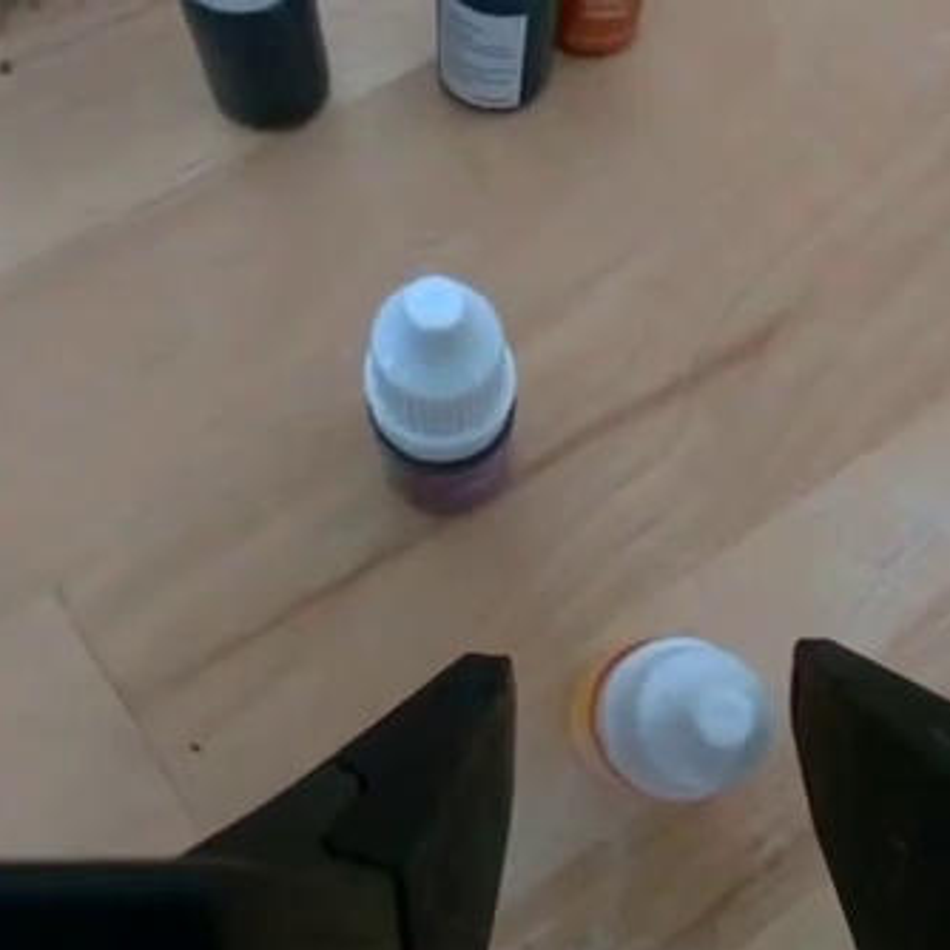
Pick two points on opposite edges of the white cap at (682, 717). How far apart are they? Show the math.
Real size ≈ 1.6 cm
Edge pixels: (682, 638), (682, 800)
Size in pixels = 800 - 638 = 162 px
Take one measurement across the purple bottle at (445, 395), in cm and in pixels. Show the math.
Real size ≈ 1.7 cm
Edge pixels: (365, 395), (516, 395)
Size in pixels = 516 - 365 = 151 px
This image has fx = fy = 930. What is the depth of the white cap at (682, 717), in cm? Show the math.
Distance = focal length * real size / size in pixels = 930 * 1.6 / 162 = 9.2 cm
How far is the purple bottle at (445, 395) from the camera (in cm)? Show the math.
Distance = focal length * real size / size in pixels = 930 * 1.7 / 151 = 10.5 cm
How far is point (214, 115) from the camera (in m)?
0.145
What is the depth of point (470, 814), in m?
0.078
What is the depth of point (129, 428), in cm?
13.2
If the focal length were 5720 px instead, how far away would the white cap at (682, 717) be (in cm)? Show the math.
Distance = focal length * real size / size in pixels = 5720 * 1.6 / 162 = 56.5 cm
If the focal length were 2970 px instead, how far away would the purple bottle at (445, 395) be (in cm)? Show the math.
Distance = focal length * real size / size in pixels = 2970 * 1.7 / 151 = 33.4 cm
